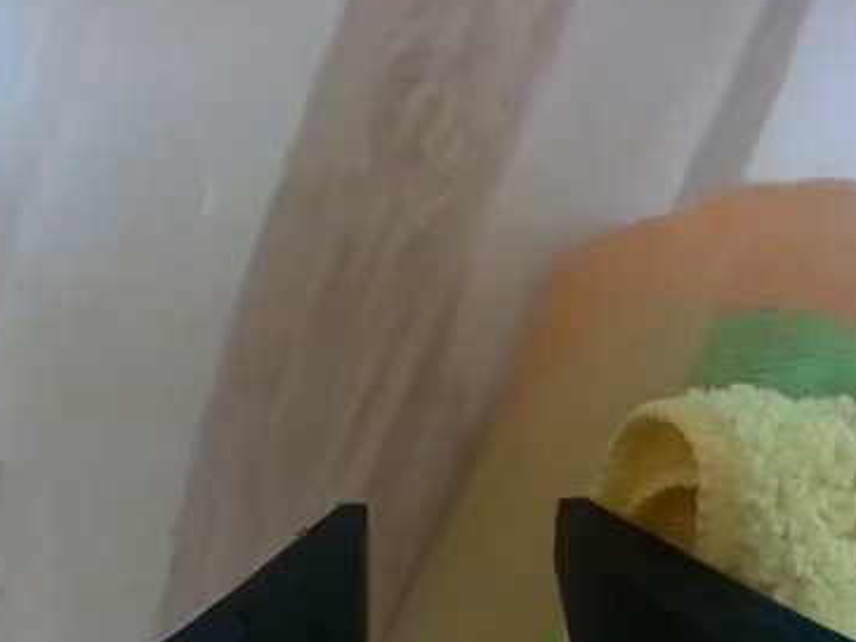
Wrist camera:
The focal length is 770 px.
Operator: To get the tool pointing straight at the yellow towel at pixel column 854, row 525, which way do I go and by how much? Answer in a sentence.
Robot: Along its own axes, the gripper should go toward the yellow towel at pixel column 854, row 525 by 44 mm right and 12 mm up.
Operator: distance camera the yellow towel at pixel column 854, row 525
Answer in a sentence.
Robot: The z-distance from the camera to the yellow towel at pixel column 854, row 525 is 88 mm.
